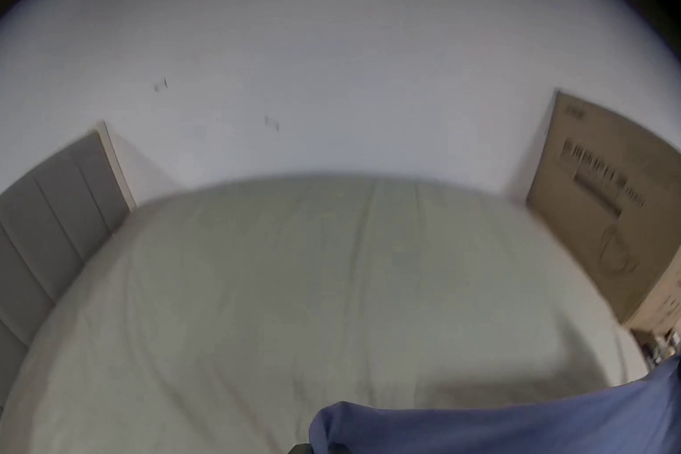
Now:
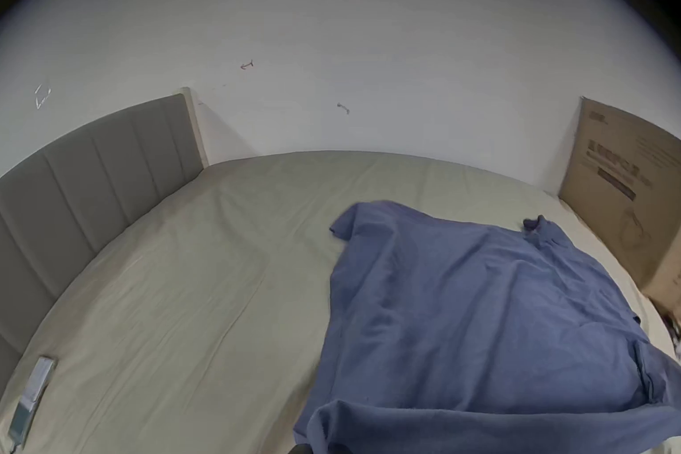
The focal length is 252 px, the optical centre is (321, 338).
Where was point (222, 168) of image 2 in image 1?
[149, 210]
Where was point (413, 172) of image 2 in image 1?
[354, 204]
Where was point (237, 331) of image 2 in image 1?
out of view
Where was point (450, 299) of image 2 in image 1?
out of view
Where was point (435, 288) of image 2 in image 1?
out of view
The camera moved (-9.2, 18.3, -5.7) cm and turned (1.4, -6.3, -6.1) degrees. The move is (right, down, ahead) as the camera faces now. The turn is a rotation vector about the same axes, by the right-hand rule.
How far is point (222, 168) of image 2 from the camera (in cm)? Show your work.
In image 1: (149, 210)
Lens distortion: too large to triangulate
Depth by eye ≈ 75.0 cm
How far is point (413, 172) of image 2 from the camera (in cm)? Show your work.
In image 1: (354, 204)
Lens distortion: too large to triangulate
Depth by eye ≈ 57.2 cm
